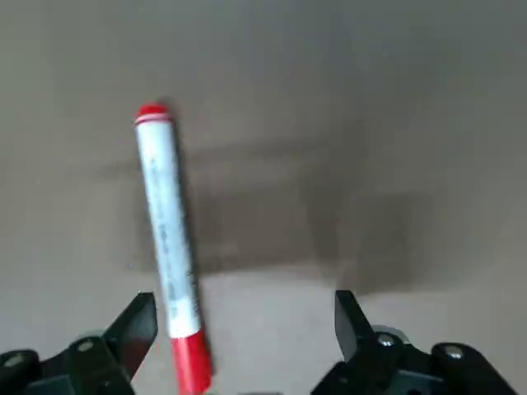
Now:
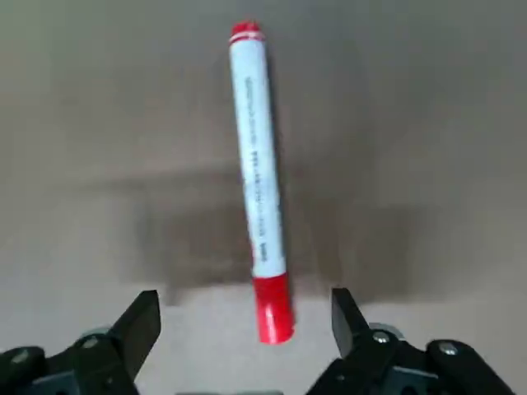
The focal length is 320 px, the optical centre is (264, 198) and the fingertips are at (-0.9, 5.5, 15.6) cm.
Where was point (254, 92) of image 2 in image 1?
[158, 169]
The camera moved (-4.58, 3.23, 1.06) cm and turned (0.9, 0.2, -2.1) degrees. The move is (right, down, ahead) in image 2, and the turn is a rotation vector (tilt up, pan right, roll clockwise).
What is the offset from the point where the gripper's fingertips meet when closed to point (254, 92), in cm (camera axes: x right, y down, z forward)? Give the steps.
Match in image 1: (158, 169)
Lens distortion: small
Without the rotation = (158, 169) rotated by (-0.9, -0.2, 2.1) degrees = (158, 170)
Parallax in x = 158 - 254 = -96 px
Pixels from centre = 158 - 264 = -106 px
Depth = (focal length * move right - pixels from centre * move ahead) / parallax = (320 * (-4.58) - (-106) * 1.06) / (-96) = (-1465.6 - (-112.36)) / (-96) = -1353.24 / (-96) = 14.1 cm
Right of the camera = (x - centre x) * depth / focal length = (254 - 264) * 14.1 / 320 = -0.4 cm
Down from the camera = (y - centre y) * depth / focal length = (92 - 198) * 14.1 / 320 = -4.7 cm
Offset = (right, down, depth) - fingertips = (-0.4, -4.7, 14.1) - (-0.9, 5.5, 15.6) = (0.5, -10.2, -1.5) cm
Between the fingers? no
